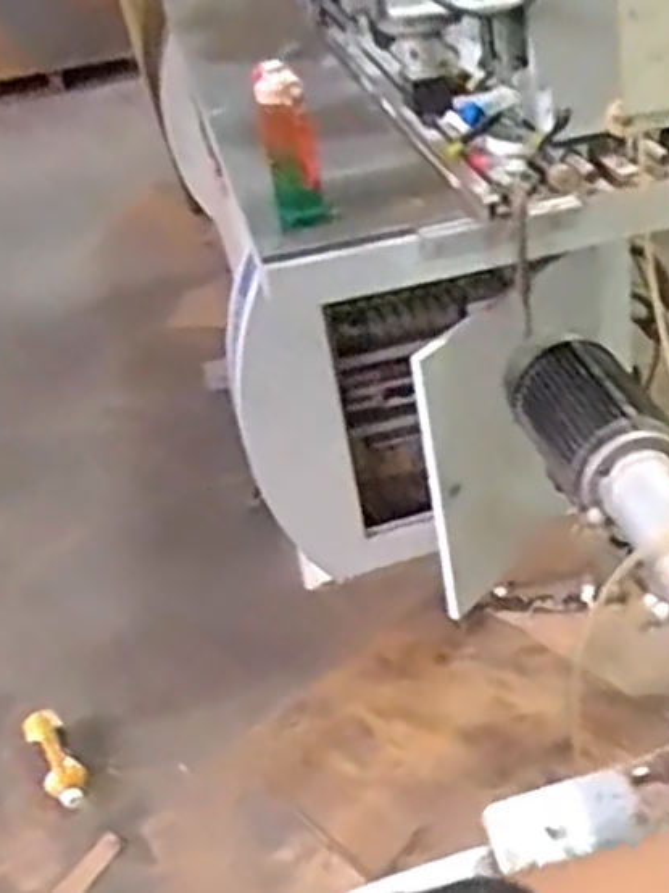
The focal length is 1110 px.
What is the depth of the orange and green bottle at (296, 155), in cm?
147.6
